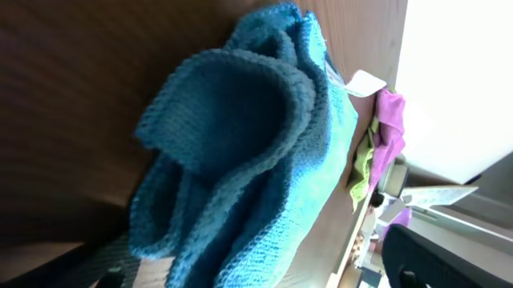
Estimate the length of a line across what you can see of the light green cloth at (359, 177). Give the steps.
Physical size ≈ 16.6 cm
Opposite edges: (354, 211), (367, 129)
Size in pixels = √((367 - 354)² + (211 - 129)²) = 83 px
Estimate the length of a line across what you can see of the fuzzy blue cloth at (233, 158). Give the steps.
Physical size ≈ 11.4 cm
Opposite edges: (170, 269), (315, 18)
Size in pixels = √((315 - 170)² + (269 - 18)²) = 290 px
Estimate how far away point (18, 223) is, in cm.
6.6
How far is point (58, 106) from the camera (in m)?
0.07
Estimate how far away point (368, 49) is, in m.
0.31
